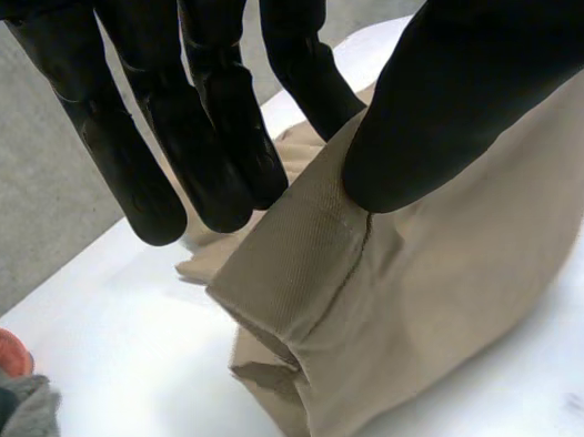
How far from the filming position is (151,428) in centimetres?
31.2

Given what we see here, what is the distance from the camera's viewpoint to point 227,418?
0.291m

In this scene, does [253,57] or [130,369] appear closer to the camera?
[130,369]

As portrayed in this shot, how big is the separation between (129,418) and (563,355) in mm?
299

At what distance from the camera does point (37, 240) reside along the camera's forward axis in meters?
0.639

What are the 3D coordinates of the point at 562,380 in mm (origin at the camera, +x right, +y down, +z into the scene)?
(135, 81, 218)

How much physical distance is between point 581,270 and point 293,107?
22.58 inches

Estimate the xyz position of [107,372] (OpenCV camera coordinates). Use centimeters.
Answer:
(-17.1, 14.2, 38.8)

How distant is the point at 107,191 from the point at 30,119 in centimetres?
15.0

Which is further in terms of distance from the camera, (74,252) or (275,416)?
(74,252)

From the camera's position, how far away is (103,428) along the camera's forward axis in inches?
13.05

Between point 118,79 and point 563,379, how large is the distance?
689 mm

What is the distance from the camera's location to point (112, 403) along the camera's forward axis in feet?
1.155

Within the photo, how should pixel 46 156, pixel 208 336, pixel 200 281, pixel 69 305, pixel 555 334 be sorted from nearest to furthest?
pixel 555 334
pixel 208 336
pixel 200 281
pixel 69 305
pixel 46 156

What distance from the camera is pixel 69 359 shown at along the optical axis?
43.4 cm

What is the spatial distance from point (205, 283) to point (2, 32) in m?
0.465

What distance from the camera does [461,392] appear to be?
0.238 meters

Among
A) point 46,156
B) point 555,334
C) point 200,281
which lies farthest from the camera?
point 46,156

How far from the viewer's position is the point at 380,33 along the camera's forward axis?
0.886 meters

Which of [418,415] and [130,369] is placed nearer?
[418,415]

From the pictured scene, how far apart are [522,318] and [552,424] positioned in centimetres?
6.3

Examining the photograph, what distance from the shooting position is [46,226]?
0.645m

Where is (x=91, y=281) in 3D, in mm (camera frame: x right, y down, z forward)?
(-268, 84, 567)
